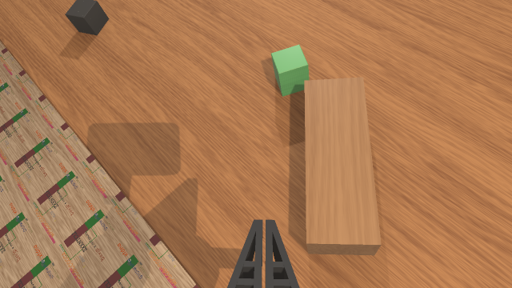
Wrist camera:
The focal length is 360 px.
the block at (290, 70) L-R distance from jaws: Right: 2.3 cm.
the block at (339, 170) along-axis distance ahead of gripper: 14.9 cm.
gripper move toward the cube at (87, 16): Left: 21.9 cm, up: 0.7 cm and forward: 36.5 cm.
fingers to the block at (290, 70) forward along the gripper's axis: 23.9 cm.
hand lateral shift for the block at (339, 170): Right: 5.9 cm.
